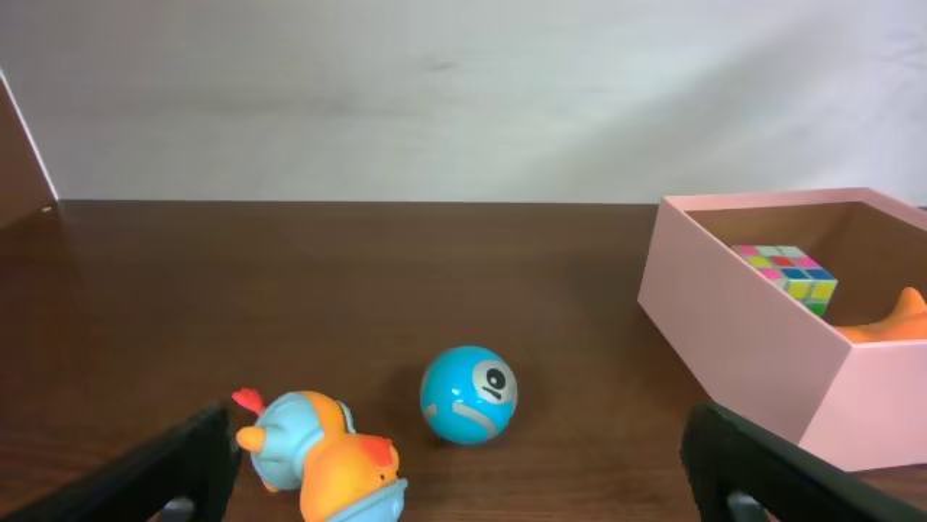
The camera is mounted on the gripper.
Which way should the wrist shift in the image, left or right, to go from hovering above the blue ball to hovering above the multicoloured cube seen at (784, 263)? Format: JSON
Answer:
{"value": "right"}
With x increasing to the right across the image, is the x-coordinate of the blue ball greater than that of the orange toy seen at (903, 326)? Format: JSON
Answer:
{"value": "no"}
If the robot shifts sideways to the camera's right, does it go toward or away from the multicoloured cube seen at (784, 263)? Format: JSON
Answer:
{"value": "toward"}
Which of the multicoloured cube seen at (784, 263) or the blue ball would a wiper moving upward from the image's bottom border reach sooner? Format: JSON
Answer:
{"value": "the blue ball"}
